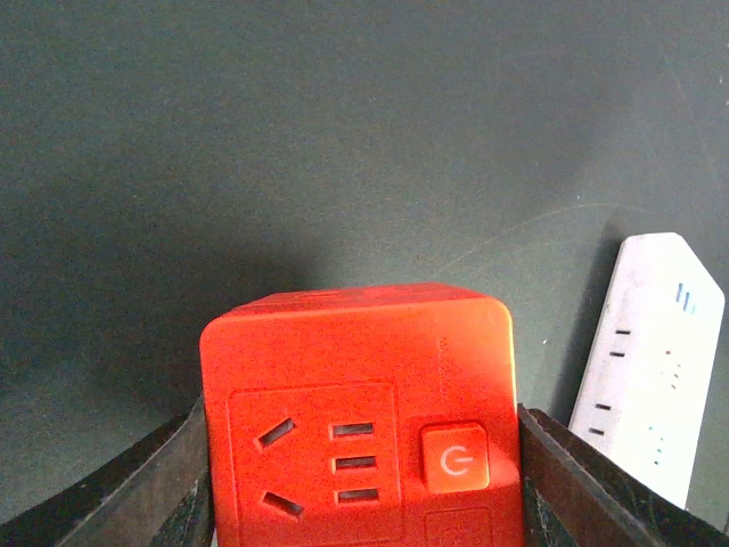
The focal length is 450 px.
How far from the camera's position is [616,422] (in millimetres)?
216

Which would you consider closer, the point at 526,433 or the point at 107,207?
the point at 526,433

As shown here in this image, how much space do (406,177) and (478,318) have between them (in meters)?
0.11

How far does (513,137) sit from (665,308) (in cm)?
12.4

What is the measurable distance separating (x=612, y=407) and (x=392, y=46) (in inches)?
7.78

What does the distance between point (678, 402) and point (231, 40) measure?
27.5 centimetres

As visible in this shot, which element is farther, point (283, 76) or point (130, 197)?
point (283, 76)

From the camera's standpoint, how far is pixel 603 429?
0.22 m

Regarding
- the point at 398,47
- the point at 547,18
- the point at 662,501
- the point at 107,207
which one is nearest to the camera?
the point at 662,501

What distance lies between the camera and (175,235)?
131mm

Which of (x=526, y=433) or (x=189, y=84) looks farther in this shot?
(x=189, y=84)

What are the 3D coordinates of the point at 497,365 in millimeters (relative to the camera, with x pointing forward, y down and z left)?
(84, 17, -25)

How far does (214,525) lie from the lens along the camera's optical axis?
8.2cm

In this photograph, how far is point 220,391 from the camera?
0.08 m

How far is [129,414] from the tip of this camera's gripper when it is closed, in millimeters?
72

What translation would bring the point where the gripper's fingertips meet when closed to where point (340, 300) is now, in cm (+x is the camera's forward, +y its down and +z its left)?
(0.5, -2.8, 0.6)

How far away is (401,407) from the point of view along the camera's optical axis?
0.271ft

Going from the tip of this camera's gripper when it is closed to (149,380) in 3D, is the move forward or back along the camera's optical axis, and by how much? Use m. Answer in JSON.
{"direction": "forward", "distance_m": 0.031}

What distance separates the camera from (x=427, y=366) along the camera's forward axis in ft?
0.27

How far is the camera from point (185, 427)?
0.260ft

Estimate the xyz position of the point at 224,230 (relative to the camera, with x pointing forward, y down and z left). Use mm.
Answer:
(139, -14, 44)

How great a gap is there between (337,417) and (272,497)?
0.061 ft

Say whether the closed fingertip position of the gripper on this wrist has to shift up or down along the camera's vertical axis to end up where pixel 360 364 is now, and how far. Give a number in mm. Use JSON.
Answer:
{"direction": "up", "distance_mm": 17}

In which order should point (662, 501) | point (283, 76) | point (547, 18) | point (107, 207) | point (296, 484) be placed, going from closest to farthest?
1. point (662, 501)
2. point (296, 484)
3. point (107, 207)
4. point (283, 76)
5. point (547, 18)

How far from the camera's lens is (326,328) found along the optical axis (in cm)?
8.2

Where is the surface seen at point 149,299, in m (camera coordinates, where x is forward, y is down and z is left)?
(0.127, 0.006, 0.061)

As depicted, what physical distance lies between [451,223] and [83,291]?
0.449 ft
